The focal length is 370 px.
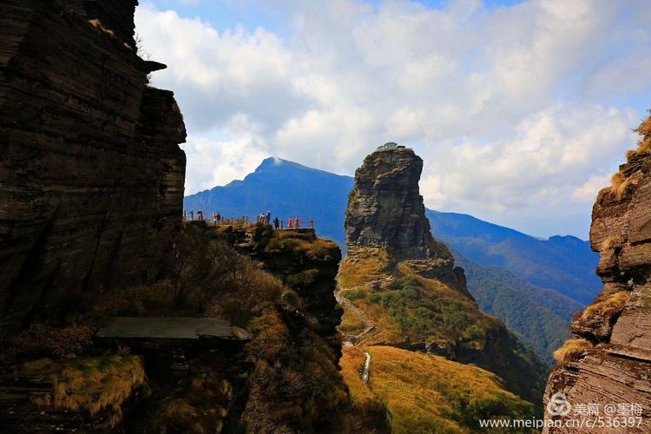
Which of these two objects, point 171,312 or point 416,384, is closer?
point 171,312

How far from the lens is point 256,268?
30.8m

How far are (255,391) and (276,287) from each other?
922 cm

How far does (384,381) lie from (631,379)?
51.6 m

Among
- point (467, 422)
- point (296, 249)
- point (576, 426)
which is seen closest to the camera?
point (576, 426)

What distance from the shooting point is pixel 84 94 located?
10.8m

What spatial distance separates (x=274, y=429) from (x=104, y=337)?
10.3 meters

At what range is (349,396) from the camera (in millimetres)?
28734

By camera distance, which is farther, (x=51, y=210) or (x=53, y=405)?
(x=51, y=210)

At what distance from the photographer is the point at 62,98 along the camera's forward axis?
9969mm

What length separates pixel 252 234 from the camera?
35.2 meters

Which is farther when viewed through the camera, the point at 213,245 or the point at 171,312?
the point at 213,245

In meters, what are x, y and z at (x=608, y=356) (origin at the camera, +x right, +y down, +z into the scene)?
(9.54, 4.70, 12.45)

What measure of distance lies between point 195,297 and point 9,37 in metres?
11.3

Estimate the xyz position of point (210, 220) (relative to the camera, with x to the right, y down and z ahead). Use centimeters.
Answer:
(-1356, 36, 4347)

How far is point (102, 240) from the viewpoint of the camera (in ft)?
43.6

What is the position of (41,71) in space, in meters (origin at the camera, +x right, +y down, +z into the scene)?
(-7.14, -3.65, 9.26)

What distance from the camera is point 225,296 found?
2061cm

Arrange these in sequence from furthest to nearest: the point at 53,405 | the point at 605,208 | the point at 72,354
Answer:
the point at 605,208 → the point at 72,354 → the point at 53,405

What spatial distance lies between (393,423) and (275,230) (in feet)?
85.6

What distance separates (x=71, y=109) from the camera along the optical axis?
1038 centimetres

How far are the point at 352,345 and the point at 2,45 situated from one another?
79.1m

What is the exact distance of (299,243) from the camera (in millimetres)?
34656
